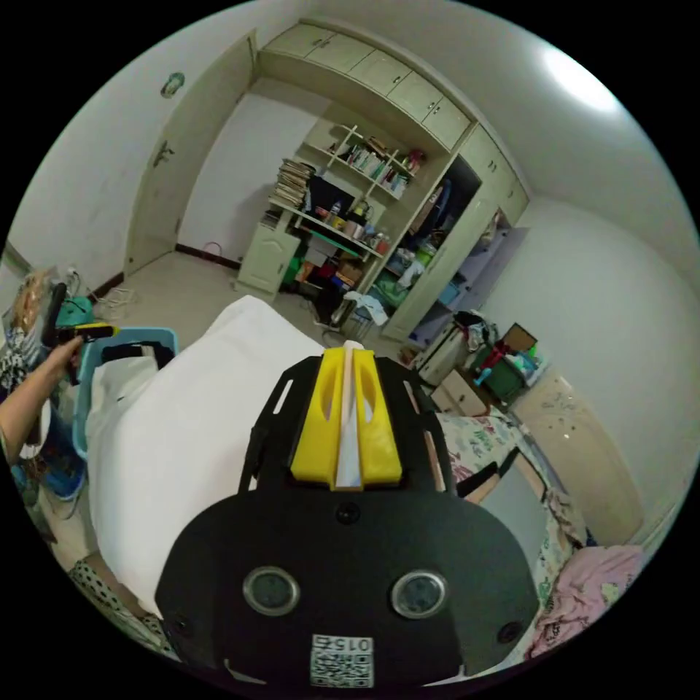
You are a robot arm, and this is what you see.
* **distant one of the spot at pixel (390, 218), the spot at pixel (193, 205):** The spot at pixel (390, 218).
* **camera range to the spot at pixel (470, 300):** 4.1 metres.
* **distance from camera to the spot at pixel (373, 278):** 3.4 metres.
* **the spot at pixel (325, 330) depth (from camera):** 3.4 metres.
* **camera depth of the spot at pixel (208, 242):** 2.8 metres.
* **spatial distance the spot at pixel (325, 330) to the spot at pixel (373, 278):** 1.2 metres.
